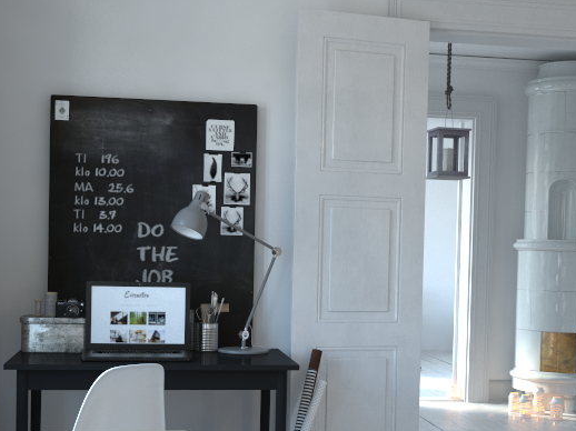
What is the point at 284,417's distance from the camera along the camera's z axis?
13.2ft

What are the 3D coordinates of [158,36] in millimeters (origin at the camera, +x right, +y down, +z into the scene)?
(-607, -840, 4716)

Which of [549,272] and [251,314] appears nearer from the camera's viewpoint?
[251,314]

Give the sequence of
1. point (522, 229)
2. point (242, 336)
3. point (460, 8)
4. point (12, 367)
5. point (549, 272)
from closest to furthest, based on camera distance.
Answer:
point (12, 367), point (242, 336), point (460, 8), point (549, 272), point (522, 229)

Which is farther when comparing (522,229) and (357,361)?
(522,229)

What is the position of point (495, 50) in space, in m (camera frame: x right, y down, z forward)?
(1.62, -1.29, 7.76)

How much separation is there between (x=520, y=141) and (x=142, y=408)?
5449mm

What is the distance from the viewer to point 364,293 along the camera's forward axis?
4.70 metres

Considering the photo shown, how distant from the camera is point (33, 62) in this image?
15.2 feet

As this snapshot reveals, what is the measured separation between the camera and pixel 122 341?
4.27m

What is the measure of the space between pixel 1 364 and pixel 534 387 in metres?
4.48

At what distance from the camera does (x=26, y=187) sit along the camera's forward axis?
4605 mm

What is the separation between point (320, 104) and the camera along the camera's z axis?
4.66 m

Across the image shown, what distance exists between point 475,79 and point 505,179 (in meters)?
0.85

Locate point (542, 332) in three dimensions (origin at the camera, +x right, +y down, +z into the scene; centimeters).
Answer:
(198, 91, 758)

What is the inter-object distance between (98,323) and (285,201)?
110 centimetres

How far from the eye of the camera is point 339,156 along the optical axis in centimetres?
468

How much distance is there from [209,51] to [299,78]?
46 centimetres

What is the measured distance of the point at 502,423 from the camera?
22.9 ft

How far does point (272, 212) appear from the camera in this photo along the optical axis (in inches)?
188

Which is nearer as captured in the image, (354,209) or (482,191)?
(354,209)

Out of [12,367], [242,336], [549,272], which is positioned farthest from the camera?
[549,272]

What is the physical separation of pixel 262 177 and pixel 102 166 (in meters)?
0.75
